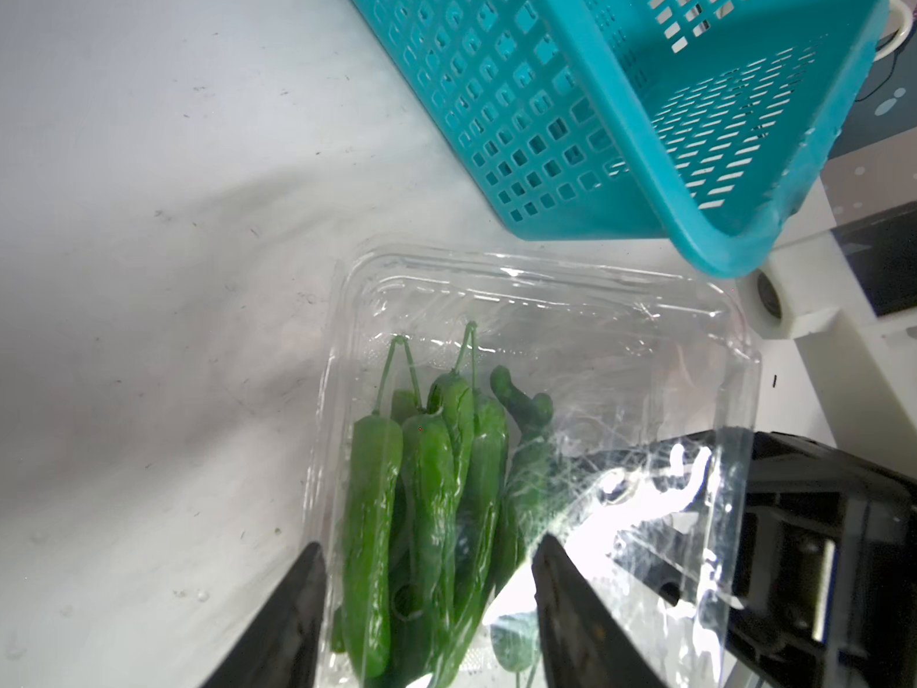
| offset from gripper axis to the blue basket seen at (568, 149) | right by 5.4 centimetres / up by 8.1 centimetres |
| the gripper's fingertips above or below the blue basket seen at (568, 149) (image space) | below |
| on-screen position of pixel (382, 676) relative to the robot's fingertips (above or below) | below |
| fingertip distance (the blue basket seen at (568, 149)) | 13.9 centimetres |
